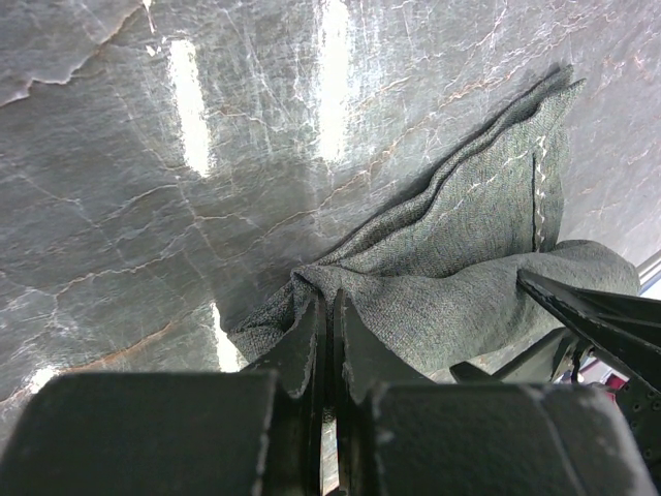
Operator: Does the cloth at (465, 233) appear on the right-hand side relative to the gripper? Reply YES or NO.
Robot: YES
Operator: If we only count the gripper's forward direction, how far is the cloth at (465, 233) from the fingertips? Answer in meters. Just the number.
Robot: 0.058
